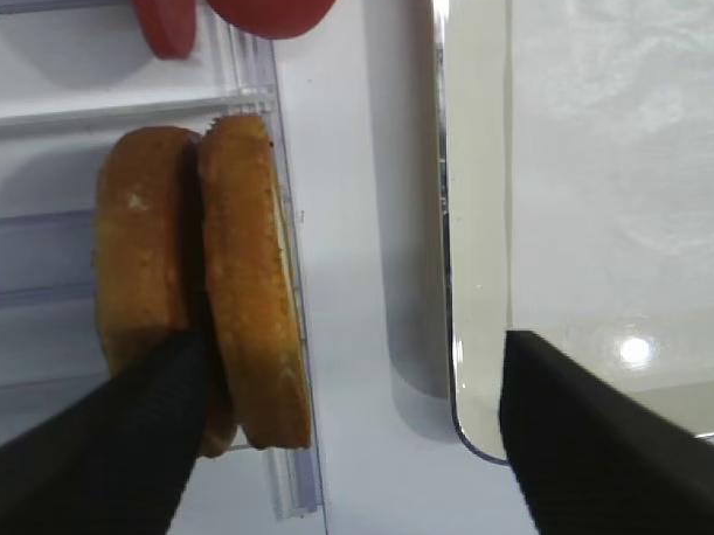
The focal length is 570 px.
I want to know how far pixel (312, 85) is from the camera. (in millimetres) ~212 mm
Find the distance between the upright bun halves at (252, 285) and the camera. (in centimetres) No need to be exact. ~13 cm
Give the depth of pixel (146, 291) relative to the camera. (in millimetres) ~128 mm
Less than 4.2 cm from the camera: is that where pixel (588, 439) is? no
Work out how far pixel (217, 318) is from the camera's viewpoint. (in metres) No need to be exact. ~0.13 m
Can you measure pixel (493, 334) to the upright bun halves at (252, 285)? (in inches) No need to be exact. ~6 in
